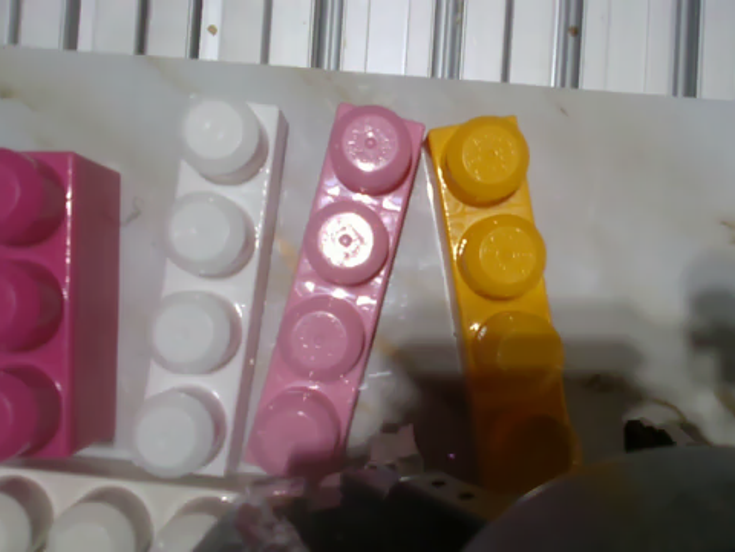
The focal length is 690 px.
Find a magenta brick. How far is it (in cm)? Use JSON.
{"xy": [29, 407], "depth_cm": 19.7}
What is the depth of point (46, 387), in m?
0.207
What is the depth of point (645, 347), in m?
0.251
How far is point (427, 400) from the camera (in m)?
0.248
